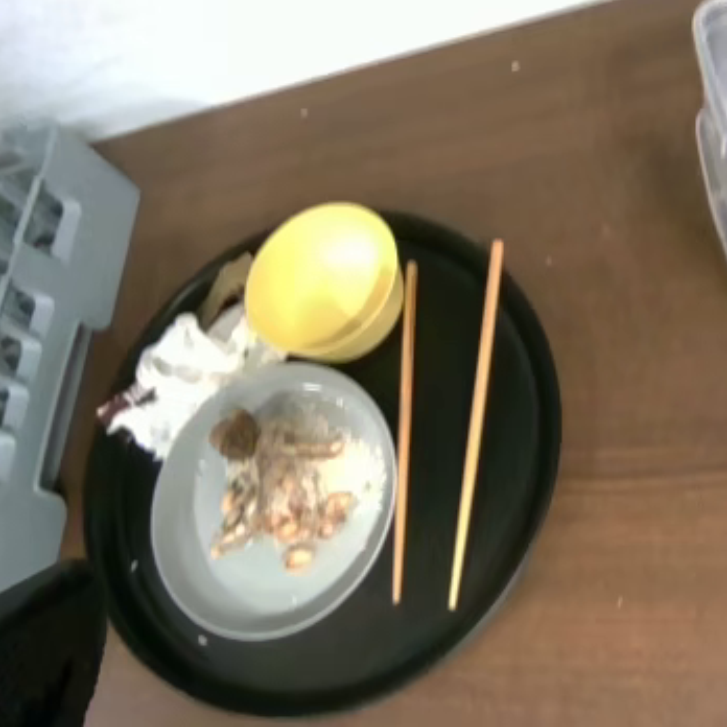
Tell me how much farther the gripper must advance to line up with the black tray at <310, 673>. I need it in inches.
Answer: 8.7
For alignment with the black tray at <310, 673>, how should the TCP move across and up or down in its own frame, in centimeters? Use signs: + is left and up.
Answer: [+7.0, -28.2]
